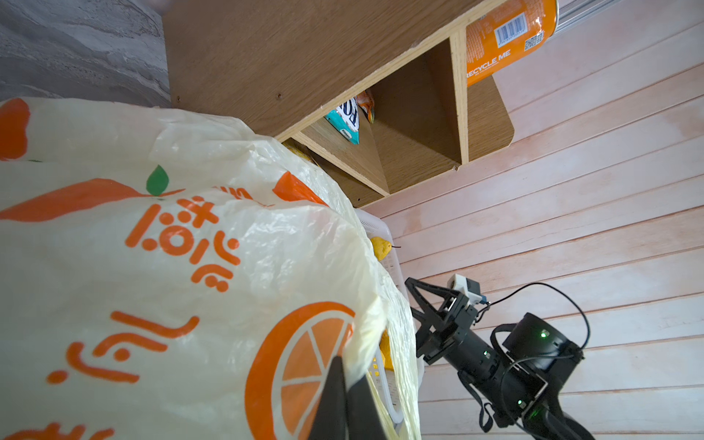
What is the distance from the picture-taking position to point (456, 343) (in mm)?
338

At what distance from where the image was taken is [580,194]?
0.541 metres

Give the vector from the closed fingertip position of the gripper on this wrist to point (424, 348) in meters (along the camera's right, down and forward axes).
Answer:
(0.123, 0.122, 0.281)

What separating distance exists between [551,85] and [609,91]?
4.11 inches

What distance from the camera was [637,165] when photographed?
0.505 meters

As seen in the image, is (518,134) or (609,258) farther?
(518,134)

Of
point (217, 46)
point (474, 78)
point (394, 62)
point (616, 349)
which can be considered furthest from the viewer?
point (616, 349)

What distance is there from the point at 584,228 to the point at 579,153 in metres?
0.157

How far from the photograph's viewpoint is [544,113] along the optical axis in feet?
1.911

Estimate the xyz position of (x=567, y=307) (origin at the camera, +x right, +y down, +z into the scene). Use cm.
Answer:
(48.3, 16.3, 53.2)

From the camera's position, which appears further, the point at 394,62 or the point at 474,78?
the point at 474,78

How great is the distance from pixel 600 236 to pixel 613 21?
1.442 ft

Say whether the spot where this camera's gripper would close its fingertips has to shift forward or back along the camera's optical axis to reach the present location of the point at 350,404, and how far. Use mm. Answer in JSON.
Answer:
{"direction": "back", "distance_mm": 24}

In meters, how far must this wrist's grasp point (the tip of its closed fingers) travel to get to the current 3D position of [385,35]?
0.214

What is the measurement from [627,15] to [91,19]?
37.04 inches

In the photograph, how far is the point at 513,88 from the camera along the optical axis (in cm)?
61.5

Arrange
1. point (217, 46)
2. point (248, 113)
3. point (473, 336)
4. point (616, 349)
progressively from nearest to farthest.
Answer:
point (248, 113)
point (217, 46)
point (473, 336)
point (616, 349)

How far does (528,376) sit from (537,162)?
1.531ft

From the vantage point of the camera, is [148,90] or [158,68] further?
[158,68]

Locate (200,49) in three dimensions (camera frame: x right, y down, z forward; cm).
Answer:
(-17.8, -20.5, 30.4)

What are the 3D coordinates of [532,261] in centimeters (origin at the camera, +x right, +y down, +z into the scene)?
(43.3, 7.3, 56.8)

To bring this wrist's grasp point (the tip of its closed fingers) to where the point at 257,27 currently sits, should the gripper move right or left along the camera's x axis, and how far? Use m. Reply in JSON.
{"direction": "left", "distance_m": 0.091}

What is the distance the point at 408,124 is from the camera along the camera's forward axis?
496 mm

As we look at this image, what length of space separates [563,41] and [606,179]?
31.6cm

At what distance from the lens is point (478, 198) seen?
2.067 ft

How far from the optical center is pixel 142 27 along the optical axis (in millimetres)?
321

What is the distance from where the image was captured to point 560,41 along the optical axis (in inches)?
22.73
